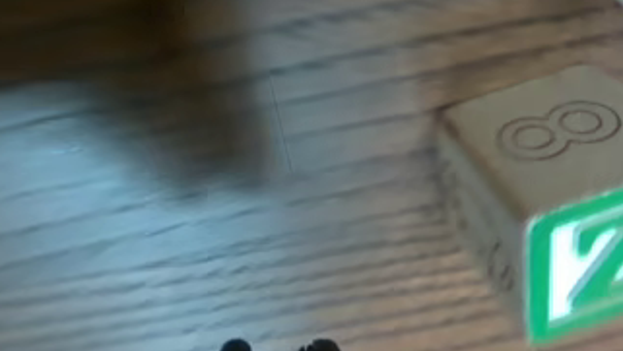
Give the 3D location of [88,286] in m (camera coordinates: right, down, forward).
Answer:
(-0.042, 0.021, 0.116)

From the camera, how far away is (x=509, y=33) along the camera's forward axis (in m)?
0.109

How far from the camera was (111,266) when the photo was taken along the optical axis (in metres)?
0.115

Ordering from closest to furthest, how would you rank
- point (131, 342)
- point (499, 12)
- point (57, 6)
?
point (57, 6), point (499, 12), point (131, 342)

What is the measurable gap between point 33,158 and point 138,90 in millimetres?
20

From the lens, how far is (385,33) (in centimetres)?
10.2

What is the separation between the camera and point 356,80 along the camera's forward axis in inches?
4.17

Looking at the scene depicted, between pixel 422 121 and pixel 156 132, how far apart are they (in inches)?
1.85

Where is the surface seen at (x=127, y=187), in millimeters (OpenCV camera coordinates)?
(-32, 2, 106)

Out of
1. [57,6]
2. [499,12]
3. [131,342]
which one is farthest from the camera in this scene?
[131,342]

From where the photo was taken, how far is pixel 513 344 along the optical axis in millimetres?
164

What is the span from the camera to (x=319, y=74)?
4.07 inches

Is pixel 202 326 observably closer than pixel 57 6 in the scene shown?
No

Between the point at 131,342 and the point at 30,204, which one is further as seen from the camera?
the point at 131,342

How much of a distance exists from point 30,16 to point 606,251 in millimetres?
92

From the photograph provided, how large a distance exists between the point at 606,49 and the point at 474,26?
28 mm

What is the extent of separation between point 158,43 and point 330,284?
65 mm

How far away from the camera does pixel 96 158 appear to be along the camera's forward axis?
10.1cm

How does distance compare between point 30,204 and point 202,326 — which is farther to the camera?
point 202,326

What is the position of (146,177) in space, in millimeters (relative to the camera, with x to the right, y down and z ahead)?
(-28, 0, 106)

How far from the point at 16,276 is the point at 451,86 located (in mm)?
84

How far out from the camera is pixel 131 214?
10.9 cm

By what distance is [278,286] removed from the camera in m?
0.130
